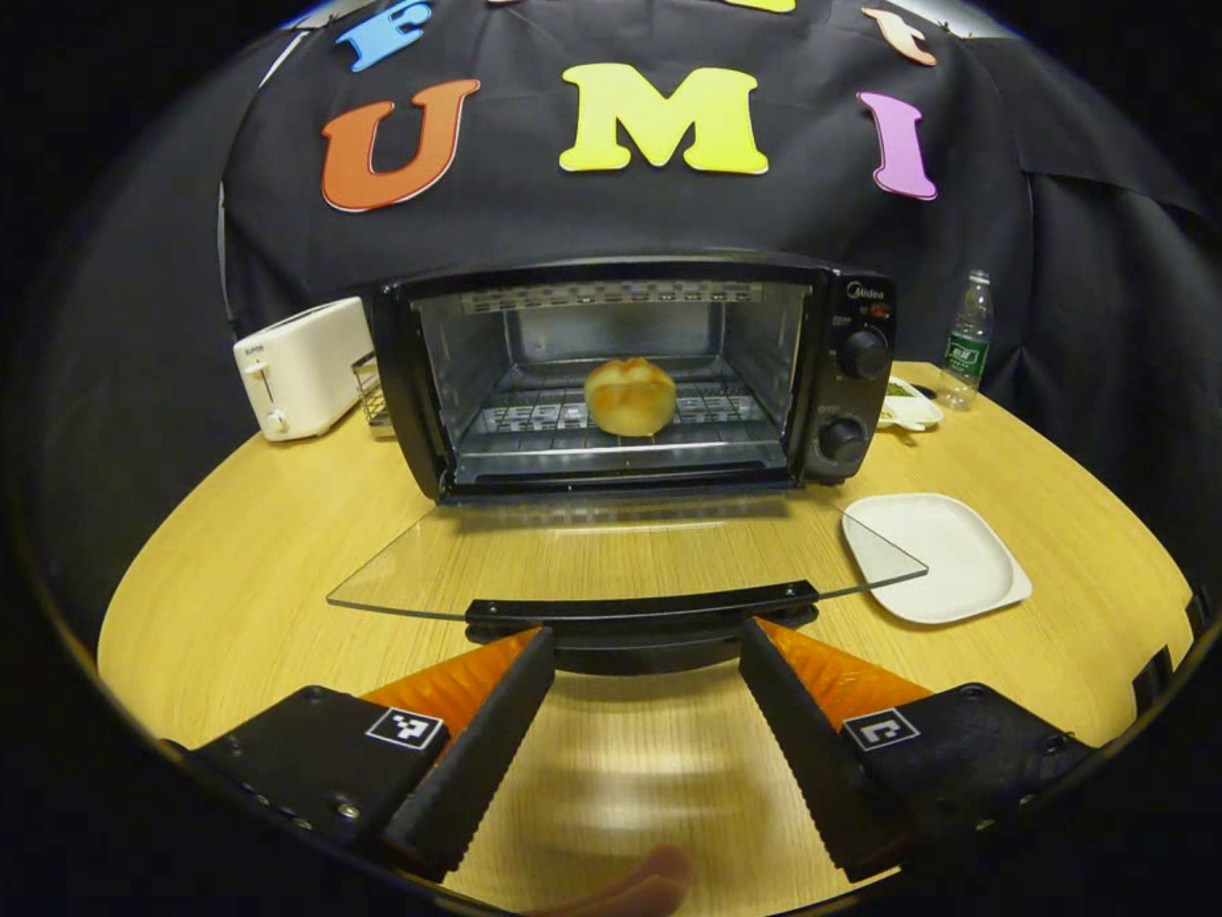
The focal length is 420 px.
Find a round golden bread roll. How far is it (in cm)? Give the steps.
Location: (627, 388)
Opposite edges: (586, 397), (675, 397)
Span in the image = 675 - 586 = 89 px
Real span ≈ 6.1 cm
Depth = focal length · real span / span in the image = 420 · 6.1 / 89 = 28.8 cm
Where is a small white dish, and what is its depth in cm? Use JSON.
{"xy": [974, 581], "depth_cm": 20.8}
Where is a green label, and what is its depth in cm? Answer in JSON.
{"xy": [962, 358], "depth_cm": 40.4}
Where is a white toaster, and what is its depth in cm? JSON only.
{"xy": [304, 411], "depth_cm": 36.7}
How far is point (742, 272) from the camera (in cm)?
20.9
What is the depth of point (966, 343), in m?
0.393
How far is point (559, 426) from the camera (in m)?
0.333
